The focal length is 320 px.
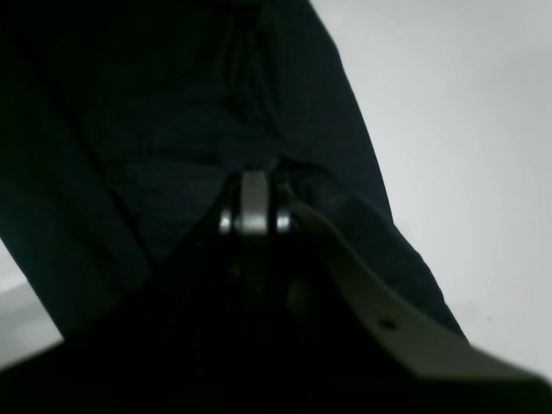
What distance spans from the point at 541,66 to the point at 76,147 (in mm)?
356

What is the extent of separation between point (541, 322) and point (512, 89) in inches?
6.89

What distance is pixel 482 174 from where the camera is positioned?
24.2cm

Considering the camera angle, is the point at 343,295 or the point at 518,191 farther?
the point at 518,191

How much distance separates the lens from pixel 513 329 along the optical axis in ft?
0.78

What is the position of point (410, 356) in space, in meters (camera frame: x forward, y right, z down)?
(0.049, 0.020, 0.023)

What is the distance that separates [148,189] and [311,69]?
150 mm

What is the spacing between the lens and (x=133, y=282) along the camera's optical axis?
21.8cm

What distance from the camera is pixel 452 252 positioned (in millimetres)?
239

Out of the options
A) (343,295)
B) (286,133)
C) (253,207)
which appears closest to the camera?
(343,295)

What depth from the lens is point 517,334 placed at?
0.24 metres

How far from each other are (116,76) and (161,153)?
2.65 inches

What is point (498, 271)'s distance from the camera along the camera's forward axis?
0.786 feet

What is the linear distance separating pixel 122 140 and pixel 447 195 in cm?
24.2

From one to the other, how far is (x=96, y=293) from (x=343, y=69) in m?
0.24

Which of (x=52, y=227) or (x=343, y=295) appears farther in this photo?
(x=52, y=227)

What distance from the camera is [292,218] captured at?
0.10 metres

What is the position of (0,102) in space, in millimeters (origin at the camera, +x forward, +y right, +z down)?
(233, -215, -82)

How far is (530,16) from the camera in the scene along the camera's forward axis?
0.25m

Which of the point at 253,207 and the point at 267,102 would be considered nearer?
the point at 253,207

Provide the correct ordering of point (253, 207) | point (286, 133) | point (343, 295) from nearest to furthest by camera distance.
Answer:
point (343, 295), point (253, 207), point (286, 133)

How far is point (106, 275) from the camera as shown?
0.22m

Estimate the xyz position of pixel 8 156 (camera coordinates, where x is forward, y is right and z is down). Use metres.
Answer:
(0.232, -0.207, -0.039)
